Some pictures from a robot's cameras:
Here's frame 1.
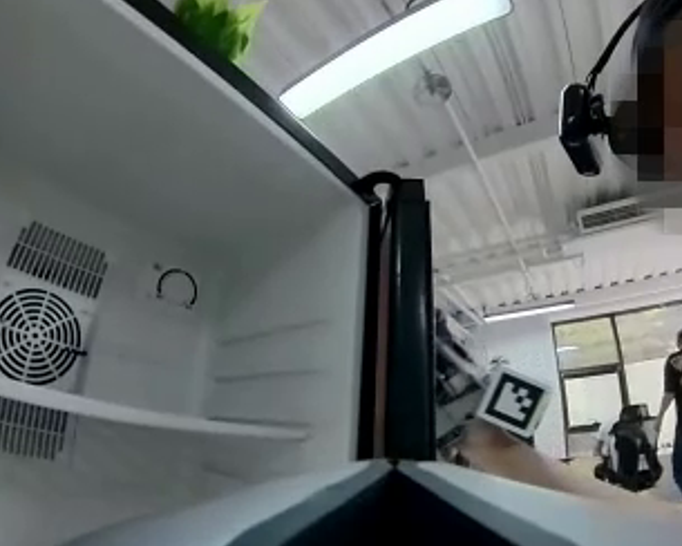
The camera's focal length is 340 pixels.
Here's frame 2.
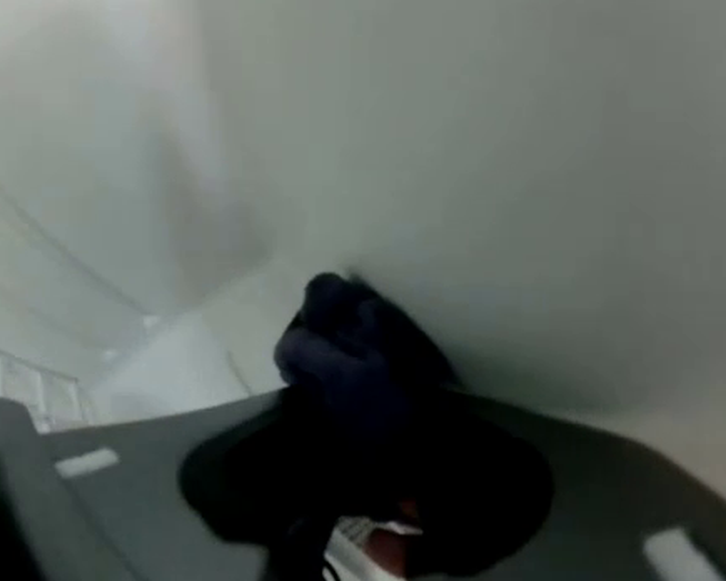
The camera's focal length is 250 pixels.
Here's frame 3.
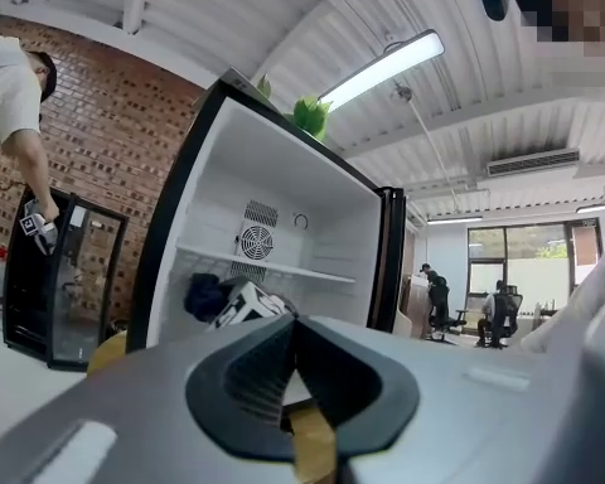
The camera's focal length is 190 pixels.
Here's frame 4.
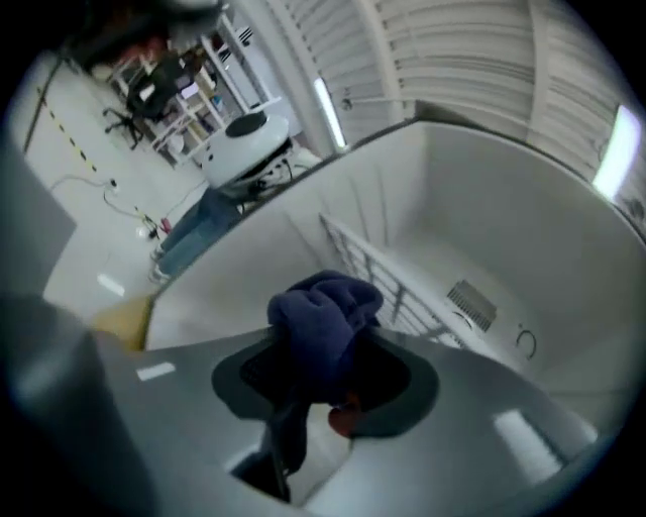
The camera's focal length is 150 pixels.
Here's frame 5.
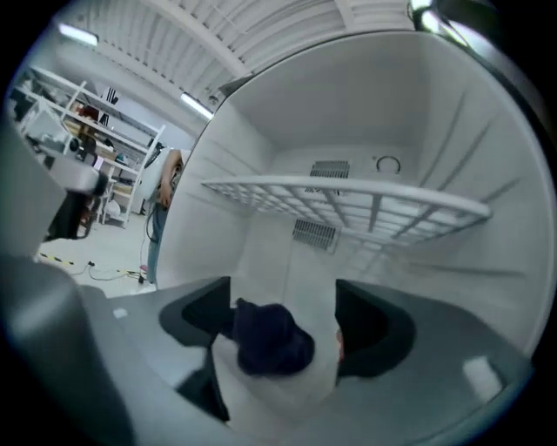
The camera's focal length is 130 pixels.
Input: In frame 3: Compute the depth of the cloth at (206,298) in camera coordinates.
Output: roughly 302 mm
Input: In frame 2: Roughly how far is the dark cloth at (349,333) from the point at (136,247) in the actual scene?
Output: roughly 119 mm
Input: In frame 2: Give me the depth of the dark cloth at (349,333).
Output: roughly 98 mm
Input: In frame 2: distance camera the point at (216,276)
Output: roughly 143 mm
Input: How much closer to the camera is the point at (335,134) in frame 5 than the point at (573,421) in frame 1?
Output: 3265 mm
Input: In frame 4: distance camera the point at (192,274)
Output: roughly 120 mm
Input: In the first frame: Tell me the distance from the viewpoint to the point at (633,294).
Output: roughly 3466 mm
